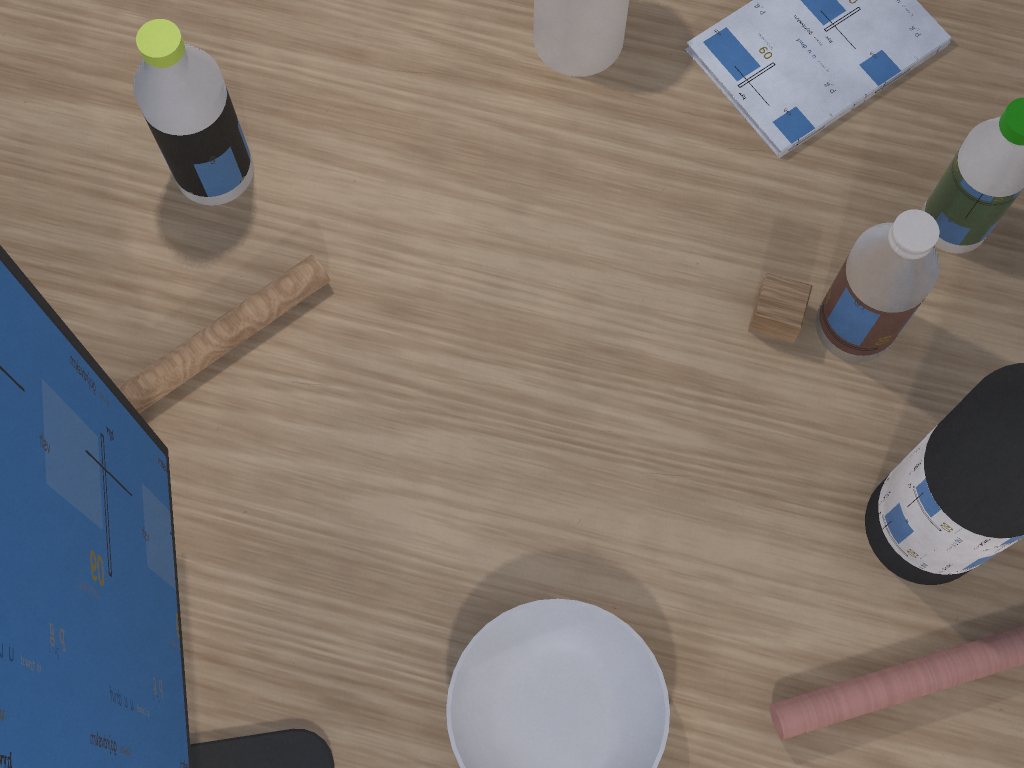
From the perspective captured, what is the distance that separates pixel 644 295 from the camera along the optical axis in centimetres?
108.9

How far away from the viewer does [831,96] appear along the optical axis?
3.719 feet

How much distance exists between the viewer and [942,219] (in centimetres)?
106.9

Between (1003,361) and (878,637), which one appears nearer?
(878,637)

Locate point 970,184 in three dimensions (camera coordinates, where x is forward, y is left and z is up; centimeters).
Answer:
(100.9, -32.9, 14.3)

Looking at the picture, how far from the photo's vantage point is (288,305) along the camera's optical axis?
1.068 meters

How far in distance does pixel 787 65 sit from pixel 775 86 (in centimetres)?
2.2

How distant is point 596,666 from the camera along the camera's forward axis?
3.256 ft

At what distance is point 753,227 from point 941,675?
368 mm

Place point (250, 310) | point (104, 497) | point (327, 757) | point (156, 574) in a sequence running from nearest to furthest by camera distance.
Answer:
point (104, 497) < point (156, 574) < point (327, 757) < point (250, 310)

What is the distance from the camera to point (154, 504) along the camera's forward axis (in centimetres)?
89.2

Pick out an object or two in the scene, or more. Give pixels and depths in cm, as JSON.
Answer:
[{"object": "bottle", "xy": [879, 287], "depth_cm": 95.4}, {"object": "bowl", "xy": [557, 692], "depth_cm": 98.8}]

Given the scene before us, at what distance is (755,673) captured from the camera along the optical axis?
3.268ft

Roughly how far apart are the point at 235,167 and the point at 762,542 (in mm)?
488

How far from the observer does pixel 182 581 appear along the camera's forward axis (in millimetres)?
1016

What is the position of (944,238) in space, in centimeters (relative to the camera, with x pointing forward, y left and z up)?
(108.6, -33.4, 11.2)

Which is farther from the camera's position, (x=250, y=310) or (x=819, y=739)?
(x=250, y=310)

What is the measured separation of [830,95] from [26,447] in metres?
0.736
